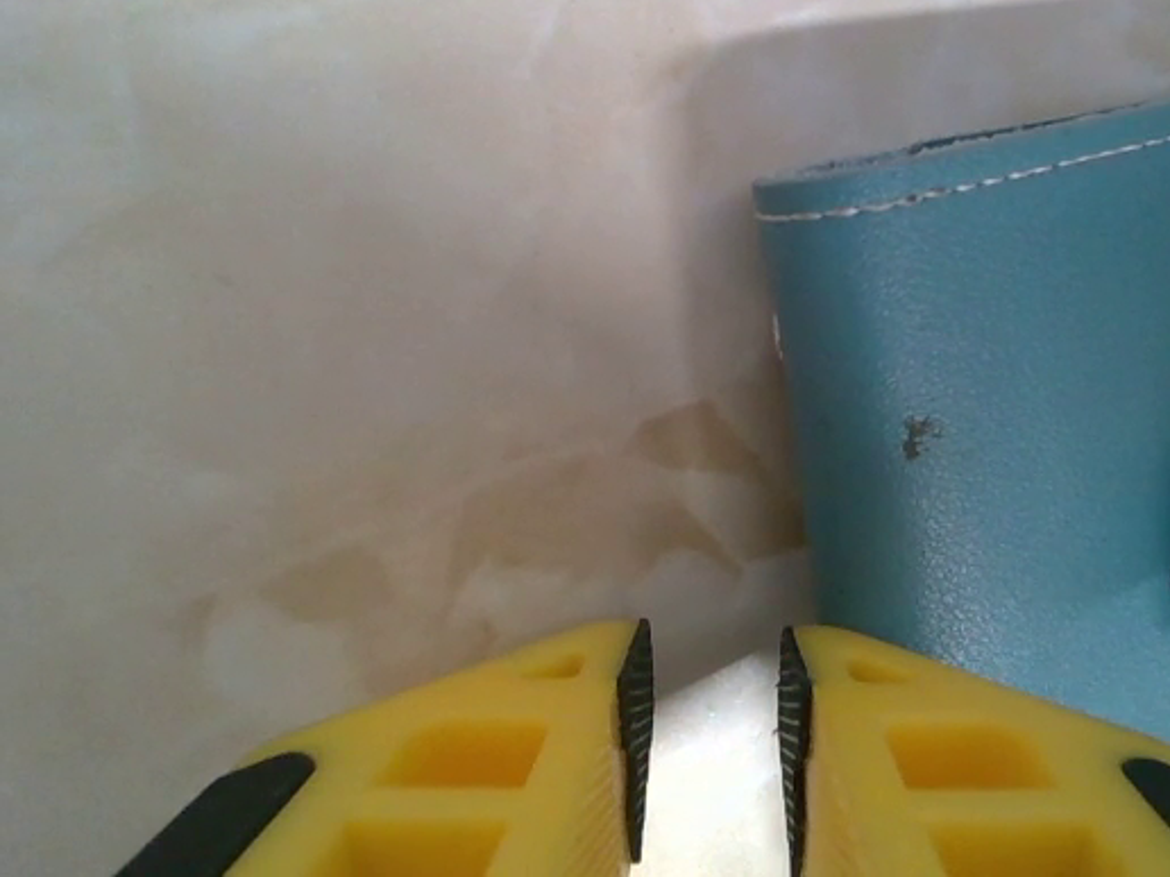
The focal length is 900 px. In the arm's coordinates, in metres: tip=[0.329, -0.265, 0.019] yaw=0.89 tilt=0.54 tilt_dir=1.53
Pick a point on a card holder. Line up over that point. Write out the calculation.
Card holder: pixel (1046, 381)
Going straight down, the gripper lands at: (700, 647)
Offset right in the picture ≈ 0.027 m
Offset up in the picture ≈ 0.032 m
Picture right, in the arm's axes = (cos(yaw), sin(yaw)) = (cos(0.89), sin(0.89)) = (0.629, 0.777)
Picture up, in the arm's axes = (-sin(yaw), cos(yaw)) = (-0.777, 0.629)
Move = offset right × picture right + offset up × picture up = 0.027 × (0.629, 0.777) + 0.032 × (-0.777, 0.629) = (-0.008, 0.041) m
New position = tip + move = (0.329, -0.265) + (-0.008, 0.041) = (0.321, -0.224) m
Length of the move = √((-0.008)² + 0.041²) = 0.042 m
Lined up before moving (within 0.02 m)? 0.042 ≥ 0.02, so no
